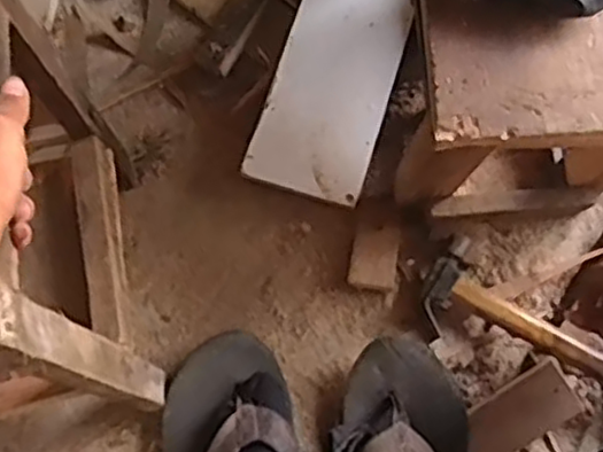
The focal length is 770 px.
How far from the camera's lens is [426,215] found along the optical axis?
2.489 ft

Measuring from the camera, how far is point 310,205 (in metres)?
0.779

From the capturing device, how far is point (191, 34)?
85.3 cm

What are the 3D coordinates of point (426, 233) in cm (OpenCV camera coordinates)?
(12.4, 0.7, 76.0)

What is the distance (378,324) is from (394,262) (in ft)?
0.198

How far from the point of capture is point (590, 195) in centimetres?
74.8

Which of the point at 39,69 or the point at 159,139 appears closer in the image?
the point at 39,69

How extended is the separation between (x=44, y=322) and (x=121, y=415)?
0.906ft

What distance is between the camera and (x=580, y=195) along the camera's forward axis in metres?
0.745

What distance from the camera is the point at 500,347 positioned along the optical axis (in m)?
0.756

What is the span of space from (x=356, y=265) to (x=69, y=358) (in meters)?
0.309

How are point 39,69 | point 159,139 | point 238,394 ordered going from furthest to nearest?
point 159,139 → point 238,394 → point 39,69

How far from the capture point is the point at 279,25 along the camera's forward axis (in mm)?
833

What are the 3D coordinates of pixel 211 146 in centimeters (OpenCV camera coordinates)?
(-9.2, -8.4, 81.6)

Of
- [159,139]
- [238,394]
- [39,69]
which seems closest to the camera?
[39,69]

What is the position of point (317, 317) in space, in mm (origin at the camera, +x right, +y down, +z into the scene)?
(17, 85, 755)

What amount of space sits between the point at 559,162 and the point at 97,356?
461 millimetres

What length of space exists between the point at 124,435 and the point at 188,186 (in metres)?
0.239

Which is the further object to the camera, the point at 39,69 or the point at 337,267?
the point at 337,267

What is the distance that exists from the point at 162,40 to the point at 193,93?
0.250 feet

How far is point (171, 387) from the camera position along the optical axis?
73.1cm

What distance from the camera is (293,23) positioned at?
82.5 centimetres
